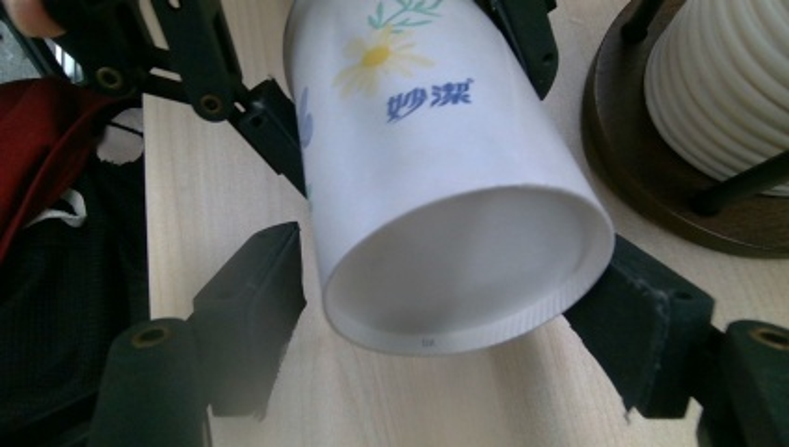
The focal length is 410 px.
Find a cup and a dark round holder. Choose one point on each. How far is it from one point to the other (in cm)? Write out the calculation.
Cup: at (438, 185), depth: about 5.0 cm
Dark round holder: at (633, 177), depth: about 13.0 cm
Difference in the image plane: about 7.3 cm
Depth difference = 13.0 - 5.0 = 8.0 cm
Total distance = sqrt(difference in the image plane^2 + depth difference^2) = sqrt(7.3^2 + 8.0^2) = 10.8 cm
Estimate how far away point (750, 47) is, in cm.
9.1
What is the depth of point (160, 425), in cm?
5.4
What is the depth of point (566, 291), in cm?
7.7
